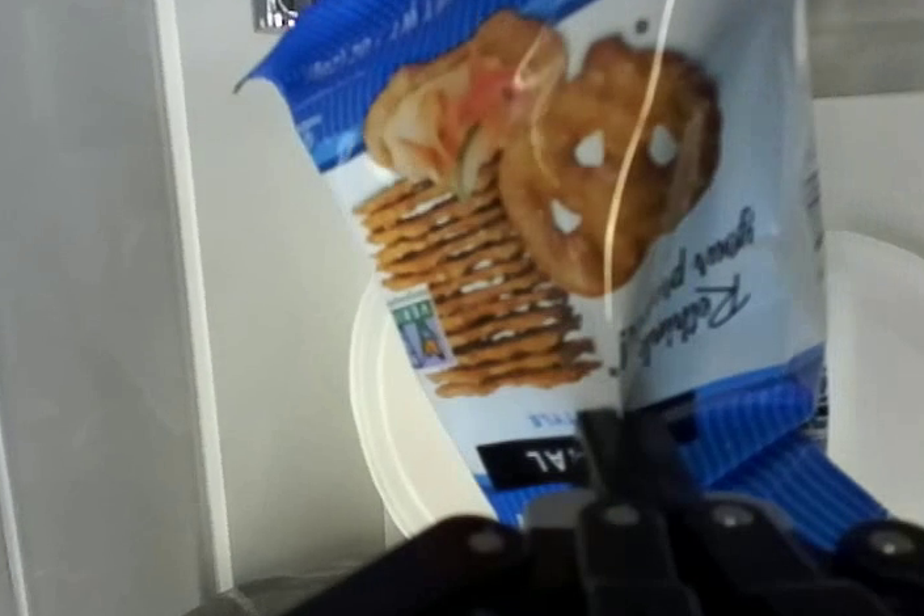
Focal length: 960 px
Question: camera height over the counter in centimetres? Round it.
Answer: 31 cm.

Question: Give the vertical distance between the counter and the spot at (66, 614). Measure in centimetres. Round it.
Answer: 17 cm.

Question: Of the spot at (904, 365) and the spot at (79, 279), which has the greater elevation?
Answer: The spot at (79, 279).

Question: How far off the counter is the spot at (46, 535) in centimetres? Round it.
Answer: 18 cm.

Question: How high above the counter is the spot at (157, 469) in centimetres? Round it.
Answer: 12 cm.

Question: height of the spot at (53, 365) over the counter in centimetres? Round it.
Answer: 17 cm.

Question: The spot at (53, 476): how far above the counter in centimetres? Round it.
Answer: 17 cm.

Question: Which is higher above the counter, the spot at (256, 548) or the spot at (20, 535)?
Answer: The spot at (20, 535).

